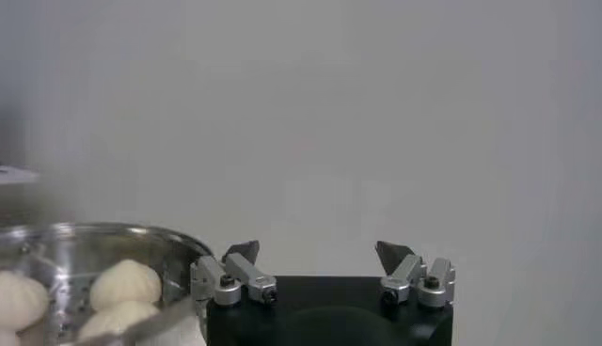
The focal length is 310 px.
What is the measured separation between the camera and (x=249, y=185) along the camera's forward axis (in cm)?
59.7

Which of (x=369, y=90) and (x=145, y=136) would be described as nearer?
(x=369, y=90)

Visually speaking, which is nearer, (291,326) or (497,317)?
(291,326)

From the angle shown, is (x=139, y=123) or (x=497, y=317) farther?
(x=139, y=123)

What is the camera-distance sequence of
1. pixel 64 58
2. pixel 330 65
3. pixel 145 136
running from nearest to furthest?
pixel 330 65 → pixel 145 136 → pixel 64 58

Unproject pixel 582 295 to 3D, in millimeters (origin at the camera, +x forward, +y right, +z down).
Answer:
(381, 342, 146)

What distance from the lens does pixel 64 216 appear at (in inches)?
33.14

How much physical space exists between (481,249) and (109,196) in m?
0.80

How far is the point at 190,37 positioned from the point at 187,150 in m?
0.24

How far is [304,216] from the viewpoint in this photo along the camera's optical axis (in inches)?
21.65

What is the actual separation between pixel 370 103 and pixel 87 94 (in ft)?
2.38

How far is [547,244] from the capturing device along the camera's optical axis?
1.293 ft

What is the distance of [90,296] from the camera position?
36.3 cm

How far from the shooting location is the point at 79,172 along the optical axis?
2.651 ft

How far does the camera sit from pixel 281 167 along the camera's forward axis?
56.7cm

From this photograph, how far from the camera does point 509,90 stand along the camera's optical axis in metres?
0.41

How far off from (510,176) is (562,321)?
191mm

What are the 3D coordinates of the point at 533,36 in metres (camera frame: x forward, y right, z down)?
(0.403, 0.299, -0.183)

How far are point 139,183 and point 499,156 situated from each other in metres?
0.71

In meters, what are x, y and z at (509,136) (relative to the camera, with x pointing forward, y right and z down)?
(0.408, 0.270, -0.053)

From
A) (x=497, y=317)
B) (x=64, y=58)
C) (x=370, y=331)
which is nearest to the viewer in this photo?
(x=370, y=331)

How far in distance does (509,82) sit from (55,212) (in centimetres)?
108.3

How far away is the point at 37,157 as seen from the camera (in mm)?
879
